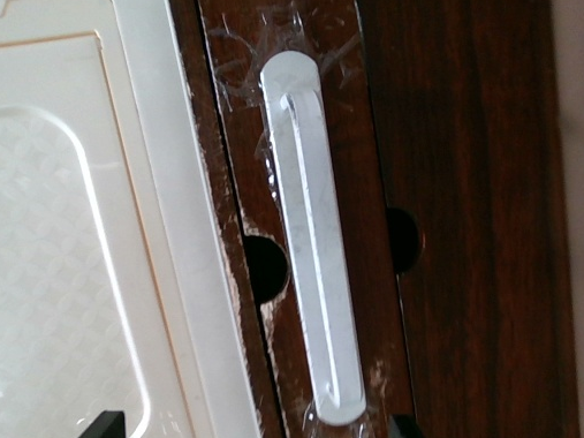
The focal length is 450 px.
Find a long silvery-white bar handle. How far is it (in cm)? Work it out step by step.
Position in the image: (312, 249)
Endpoints: (285, 51), (340, 425)
Apparent span = sqrt((340 - 285)**2 + (425 - 51)**2) = 378 px
Real span ~ 21.6 cm
Distance = focal length * real span / apparent span = 450 * 21.6 / 378 = 25.7 cm
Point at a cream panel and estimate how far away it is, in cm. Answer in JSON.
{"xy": [43, 261], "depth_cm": 25.0}
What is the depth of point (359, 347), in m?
0.27
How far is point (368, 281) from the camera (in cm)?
26.1
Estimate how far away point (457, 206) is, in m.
0.26
